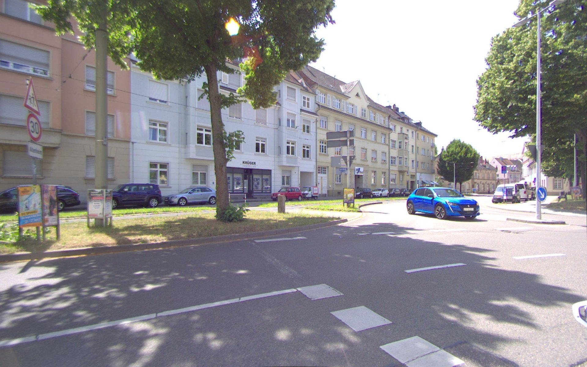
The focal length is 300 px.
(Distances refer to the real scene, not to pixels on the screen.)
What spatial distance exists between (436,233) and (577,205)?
16683 millimetres

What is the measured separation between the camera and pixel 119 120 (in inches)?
916

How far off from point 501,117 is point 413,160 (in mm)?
47182

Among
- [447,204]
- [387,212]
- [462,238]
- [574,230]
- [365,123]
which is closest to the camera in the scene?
[462,238]

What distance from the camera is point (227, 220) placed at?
971 centimetres

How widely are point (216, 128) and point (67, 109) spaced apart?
54.4 feet

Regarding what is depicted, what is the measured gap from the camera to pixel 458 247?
696 cm

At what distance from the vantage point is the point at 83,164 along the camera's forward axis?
21513 mm

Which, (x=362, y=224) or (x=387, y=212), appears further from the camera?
(x=387, y=212)

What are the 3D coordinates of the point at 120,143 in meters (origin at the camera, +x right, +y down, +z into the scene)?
(-13.52, -3.12, 23.27)

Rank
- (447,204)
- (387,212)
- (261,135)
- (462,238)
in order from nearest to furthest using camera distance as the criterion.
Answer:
(462,238), (447,204), (387,212), (261,135)

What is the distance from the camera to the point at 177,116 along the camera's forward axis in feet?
87.4

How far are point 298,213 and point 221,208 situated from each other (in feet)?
10.5

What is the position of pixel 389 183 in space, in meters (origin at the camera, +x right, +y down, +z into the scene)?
(18.09, -0.32, 58.13)

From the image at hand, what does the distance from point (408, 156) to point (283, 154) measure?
130ft

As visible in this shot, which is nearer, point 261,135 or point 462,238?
point 462,238

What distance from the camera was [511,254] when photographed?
20.8ft

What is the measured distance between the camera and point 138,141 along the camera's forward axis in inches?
955

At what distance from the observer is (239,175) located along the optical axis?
105 feet

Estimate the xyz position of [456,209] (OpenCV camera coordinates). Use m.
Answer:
(7.11, 1.02, 13.28)

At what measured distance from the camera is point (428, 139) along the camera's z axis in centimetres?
7462

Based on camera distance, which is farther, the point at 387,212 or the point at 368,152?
the point at 368,152

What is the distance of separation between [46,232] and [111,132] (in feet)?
60.6
